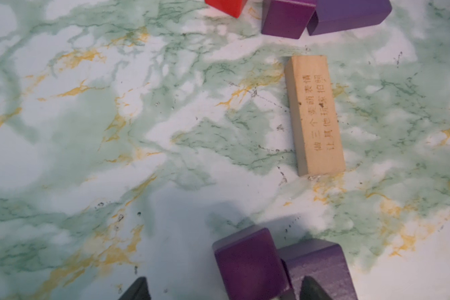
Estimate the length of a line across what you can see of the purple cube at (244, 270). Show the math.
Physical size ≈ 2.9 cm
Opposite edges: (222, 279), (279, 257)
Size in pixels = sqrt((279 - 222)^2 + (279 - 257)^2) = 61 px
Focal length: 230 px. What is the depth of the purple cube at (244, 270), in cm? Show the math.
Depth = focal length * physical size / size in pixels = 230 * 2.9 / 61 = 10.9 cm
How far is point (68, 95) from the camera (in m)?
0.15
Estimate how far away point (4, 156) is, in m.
0.14
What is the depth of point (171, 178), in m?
0.14
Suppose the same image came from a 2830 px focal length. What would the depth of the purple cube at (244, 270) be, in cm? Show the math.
Depth = focal length * physical size / size in pixels = 2830 * 2.9 / 61 = 134.5 cm
